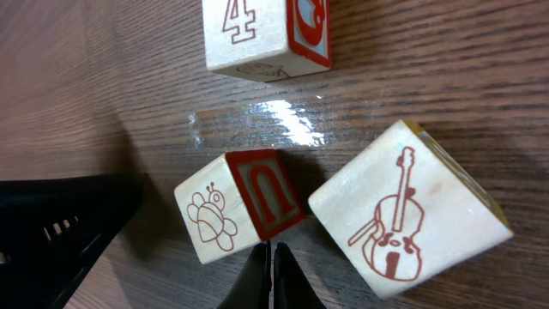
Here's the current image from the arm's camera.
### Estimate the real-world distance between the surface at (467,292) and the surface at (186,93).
13.3 cm

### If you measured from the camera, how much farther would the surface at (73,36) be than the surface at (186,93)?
6.3 cm

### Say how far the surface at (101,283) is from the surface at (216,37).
22.0 cm

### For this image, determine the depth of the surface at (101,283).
21.2 cm

